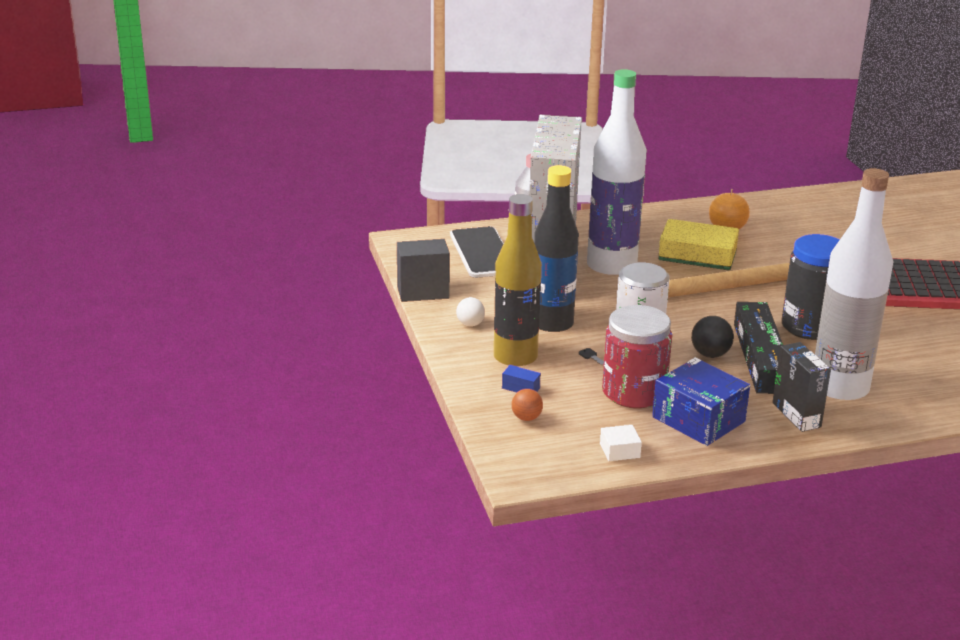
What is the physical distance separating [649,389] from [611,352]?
68mm

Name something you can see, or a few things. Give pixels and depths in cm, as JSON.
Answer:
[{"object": "box", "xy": [801, 386], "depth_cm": 174.6}, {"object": "sponge", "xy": [698, 244], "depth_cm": 212.4}]

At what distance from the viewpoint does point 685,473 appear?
168.7 cm

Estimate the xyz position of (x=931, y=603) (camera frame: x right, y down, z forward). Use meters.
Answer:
(0.862, 0.541, 2.712)

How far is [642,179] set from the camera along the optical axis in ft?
6.754

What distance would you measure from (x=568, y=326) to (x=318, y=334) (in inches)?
65.10

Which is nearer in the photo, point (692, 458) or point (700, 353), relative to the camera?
point (692, 458)

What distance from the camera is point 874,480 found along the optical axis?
120.07 inches

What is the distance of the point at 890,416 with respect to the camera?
70.83 inches

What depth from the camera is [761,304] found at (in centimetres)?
196.7

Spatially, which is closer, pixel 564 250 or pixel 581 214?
pixel 564 250

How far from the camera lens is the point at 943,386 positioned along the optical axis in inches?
73.31

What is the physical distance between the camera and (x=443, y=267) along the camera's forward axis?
6.612ft

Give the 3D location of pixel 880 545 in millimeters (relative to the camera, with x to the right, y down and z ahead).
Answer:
(806, 454, 2861)

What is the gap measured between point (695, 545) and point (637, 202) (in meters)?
1.021

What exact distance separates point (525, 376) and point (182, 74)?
11.764 ft

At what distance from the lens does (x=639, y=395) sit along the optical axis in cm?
178.9

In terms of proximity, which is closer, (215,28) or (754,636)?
(754,636)
